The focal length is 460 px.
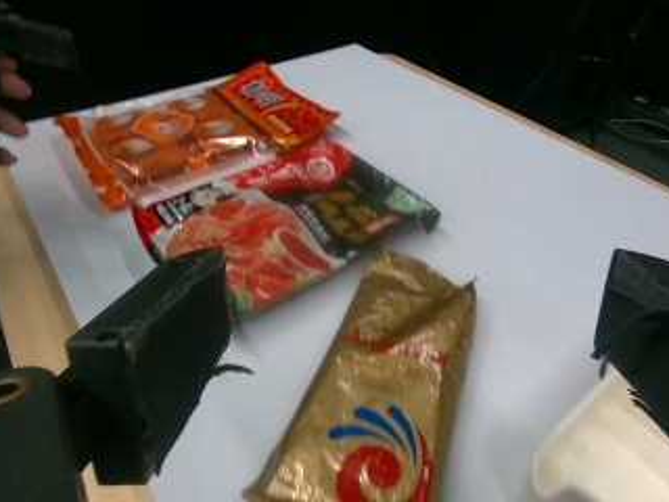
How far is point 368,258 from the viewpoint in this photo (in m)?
0.37

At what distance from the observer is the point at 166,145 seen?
458 mm

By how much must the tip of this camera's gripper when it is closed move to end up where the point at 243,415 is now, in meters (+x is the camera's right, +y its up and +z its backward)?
(-0.070, -0.091, -0.162)

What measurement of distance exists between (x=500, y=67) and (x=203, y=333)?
1709mm

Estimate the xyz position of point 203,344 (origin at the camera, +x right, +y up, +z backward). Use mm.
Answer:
(-23, -17, -83)

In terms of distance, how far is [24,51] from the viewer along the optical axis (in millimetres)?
322

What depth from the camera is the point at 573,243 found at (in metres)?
0.38

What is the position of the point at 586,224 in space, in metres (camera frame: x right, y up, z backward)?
(0.228, 0.024, -0.394)

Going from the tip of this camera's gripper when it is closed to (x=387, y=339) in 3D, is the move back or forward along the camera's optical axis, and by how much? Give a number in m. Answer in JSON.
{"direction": "forward", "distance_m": 0.166}

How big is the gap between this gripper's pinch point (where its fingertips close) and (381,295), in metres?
0.20

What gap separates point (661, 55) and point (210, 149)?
2.18m

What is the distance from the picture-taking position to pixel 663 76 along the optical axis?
1.86 m

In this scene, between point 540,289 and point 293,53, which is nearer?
point 540,289

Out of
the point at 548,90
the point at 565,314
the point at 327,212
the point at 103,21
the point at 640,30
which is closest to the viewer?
the point at 565,314

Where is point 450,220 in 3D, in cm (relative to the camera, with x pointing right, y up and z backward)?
(10.5, 2.7, -40.2)

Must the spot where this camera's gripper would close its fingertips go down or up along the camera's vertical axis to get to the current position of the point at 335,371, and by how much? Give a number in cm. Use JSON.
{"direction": "down", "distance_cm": 6.4}

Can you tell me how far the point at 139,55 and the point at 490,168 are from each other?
101.9 cm

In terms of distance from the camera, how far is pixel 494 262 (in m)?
0.36

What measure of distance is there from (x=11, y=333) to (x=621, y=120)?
220.8 cm

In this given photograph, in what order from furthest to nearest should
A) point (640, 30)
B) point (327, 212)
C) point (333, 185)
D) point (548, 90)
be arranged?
point (548, 90) → point (640, 30) → point (333, 185) → point (327, 212)

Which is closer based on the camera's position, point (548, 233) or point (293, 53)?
point (548, 233)

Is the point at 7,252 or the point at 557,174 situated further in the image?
the point at 557,174

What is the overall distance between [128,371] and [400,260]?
0.932 ft

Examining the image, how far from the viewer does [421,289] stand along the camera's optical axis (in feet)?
1.04

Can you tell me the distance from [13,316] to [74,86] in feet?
3.13

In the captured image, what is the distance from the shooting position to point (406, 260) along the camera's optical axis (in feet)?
1.10

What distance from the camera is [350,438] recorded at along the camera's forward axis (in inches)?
9.24
